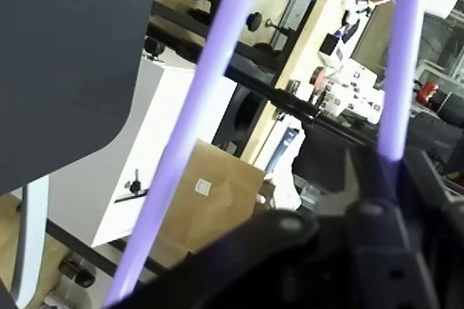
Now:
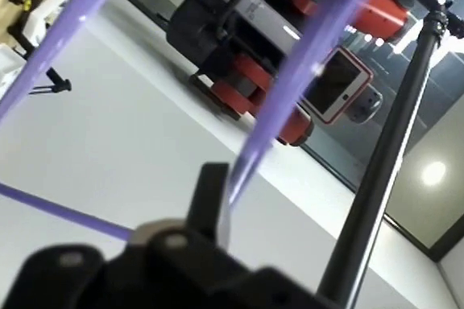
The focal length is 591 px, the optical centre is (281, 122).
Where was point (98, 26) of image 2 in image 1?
hidden
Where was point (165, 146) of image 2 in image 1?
out of view
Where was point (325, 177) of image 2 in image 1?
out of view
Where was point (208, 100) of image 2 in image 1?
out of view
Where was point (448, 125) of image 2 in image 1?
out of view
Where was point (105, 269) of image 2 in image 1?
on the gripper
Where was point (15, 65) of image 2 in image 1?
out of view
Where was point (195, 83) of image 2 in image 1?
hidden
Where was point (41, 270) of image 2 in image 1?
on the gripper
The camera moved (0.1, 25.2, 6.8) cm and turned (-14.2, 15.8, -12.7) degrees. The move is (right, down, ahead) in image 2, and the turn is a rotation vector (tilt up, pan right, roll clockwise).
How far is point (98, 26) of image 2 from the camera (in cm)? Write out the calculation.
Match in image 1: hidden, so can't triangulate
Estimated depth ≈ 222.6 cm
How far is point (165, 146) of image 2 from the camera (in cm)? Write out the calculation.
Match in image 1: out of view, so can't triangulate
Estimated depth ≈ 210.7 cm
